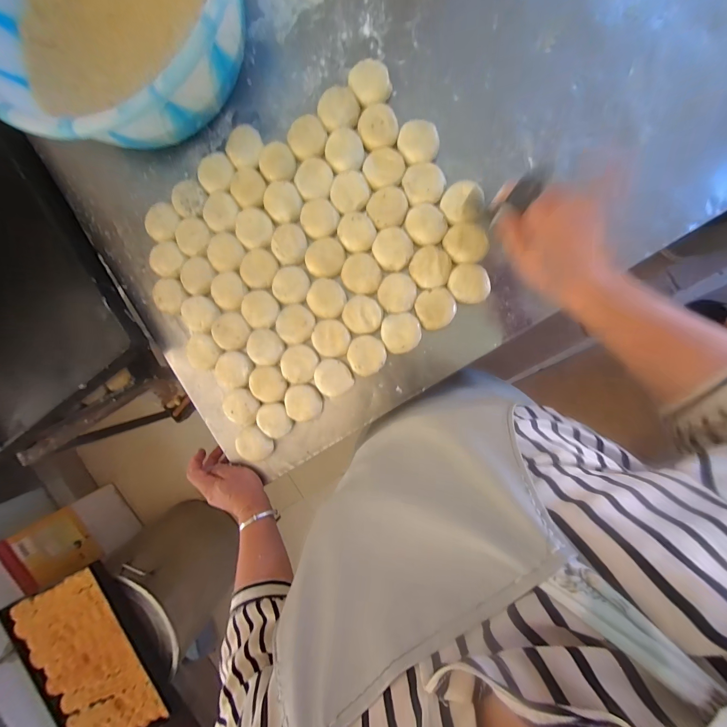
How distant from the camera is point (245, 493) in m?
0.490

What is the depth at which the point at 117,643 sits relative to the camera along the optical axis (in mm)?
1059

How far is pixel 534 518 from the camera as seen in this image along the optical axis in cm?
18.9

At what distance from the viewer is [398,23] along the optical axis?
436 millimetres

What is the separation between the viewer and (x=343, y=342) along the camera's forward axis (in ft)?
1.535

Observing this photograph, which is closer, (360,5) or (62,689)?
(360,5)

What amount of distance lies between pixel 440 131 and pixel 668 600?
0.541 meters

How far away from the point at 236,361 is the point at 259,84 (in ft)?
1.400

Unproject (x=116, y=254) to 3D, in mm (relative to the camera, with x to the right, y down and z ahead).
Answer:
(-416, -183, 516)

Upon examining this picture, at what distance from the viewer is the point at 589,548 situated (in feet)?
0.549

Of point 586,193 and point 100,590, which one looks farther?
point 100,590

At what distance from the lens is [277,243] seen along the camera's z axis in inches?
18.39

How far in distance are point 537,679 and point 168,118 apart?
63.4 centimetres

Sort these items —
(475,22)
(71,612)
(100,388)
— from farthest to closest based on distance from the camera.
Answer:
(71,612), (100,388), (475,22)

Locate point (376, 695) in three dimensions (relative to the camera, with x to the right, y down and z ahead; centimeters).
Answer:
(0.8, 18.7, 17.2)

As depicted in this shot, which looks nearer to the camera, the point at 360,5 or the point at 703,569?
the point at 703,569

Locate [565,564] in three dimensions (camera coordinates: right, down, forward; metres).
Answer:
(0.108, 0.107, 0.164)

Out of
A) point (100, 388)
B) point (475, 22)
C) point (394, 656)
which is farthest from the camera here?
point (100, 388)

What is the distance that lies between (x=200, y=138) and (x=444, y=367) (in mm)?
531

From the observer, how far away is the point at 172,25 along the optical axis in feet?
1.368

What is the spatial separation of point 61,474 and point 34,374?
0.423 meters

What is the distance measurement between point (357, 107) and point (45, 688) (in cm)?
188.2

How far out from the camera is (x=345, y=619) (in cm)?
21.0
